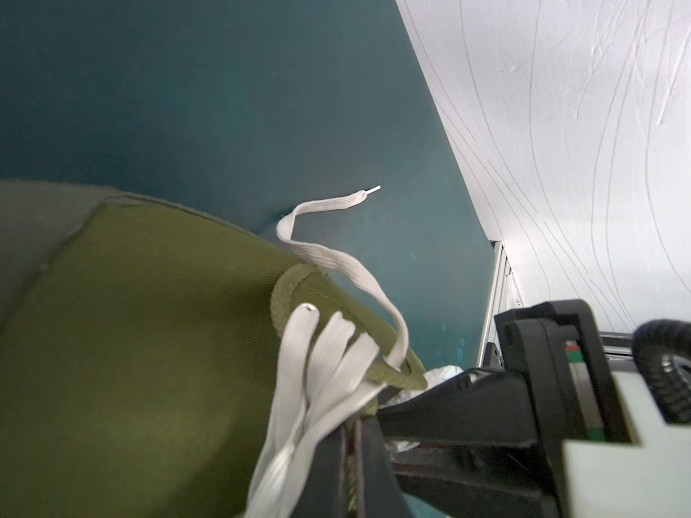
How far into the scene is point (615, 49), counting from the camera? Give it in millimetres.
323 mm
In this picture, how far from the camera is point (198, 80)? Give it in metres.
0.156 m
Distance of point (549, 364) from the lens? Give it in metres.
0.114 m
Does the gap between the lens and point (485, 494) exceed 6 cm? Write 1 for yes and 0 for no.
1
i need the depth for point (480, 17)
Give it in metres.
0.356 m
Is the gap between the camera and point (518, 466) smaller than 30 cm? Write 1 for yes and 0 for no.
1
